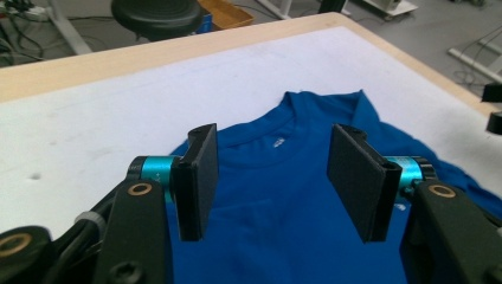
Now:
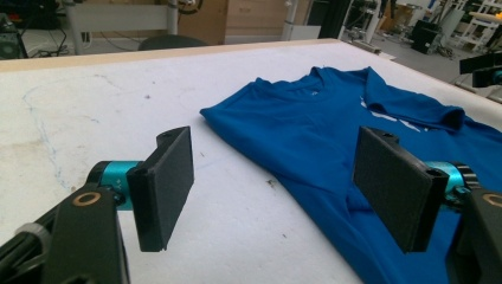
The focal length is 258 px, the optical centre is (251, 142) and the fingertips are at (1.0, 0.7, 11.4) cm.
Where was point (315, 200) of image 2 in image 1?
out of view
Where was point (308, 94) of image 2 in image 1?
[269, 146]
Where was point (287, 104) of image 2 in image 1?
[234, 175]
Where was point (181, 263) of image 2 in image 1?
out of view
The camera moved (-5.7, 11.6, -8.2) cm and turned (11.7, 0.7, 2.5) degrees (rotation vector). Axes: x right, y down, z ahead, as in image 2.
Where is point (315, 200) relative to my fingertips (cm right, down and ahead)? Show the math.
In image 1: out of view, so can't triangulate
Depth ~ 17.5 cm
Right of the camera = (x - centre x) * depth / focal length = (315 - 251) * 17.5 / 258 = 4.3 cm
Down from the camera = (y - centre y) * depth / focal length = (200 - 142) * 17.5 / 258 = 3.9 cm
From the fingertips = (right, down, depth) - fingertips = (4.3, 3.9, 17.5) - (1.0, 0.7, 11.4) = (3.3, 3.2, 6.1) cm
Between the fingers? no
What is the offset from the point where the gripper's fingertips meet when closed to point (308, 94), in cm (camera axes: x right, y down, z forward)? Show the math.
In image 1: (269, 146)
Lens distortion: small
With the camera's turn undone = (269, 146) rotated by (-11.7, -0.7, -2.5) degrees = (268, 199)
Shift in y = 199 - 94 = 105 px
Pixels from centre = 199 - 142 = 57 px
Depth = (focal length * move down - pixels from centre * move ahead) / shift = (258 * 11.6 - 57 * (-8.2)) / 105 = (2992.8 - (-467.4)) / 105 = 3460.2 / 105 = 33.0 cm
Right of the camera = (x - centre x) * depth / focal length = (308 - 251) * 33.0 / 258 = 7.3 cm
Down from the camera = (y - centre y) * depth / focal length = (94 - 142) * 33.0 / 258 = -6.1 cm
From the fingertips = (right, down, depth) - fingertips = (7.3, -6.1, 33.0) - (1.0, 0.7, 11.4) = (6.3, -6.8, 21.6) cm
Between the fingers? no
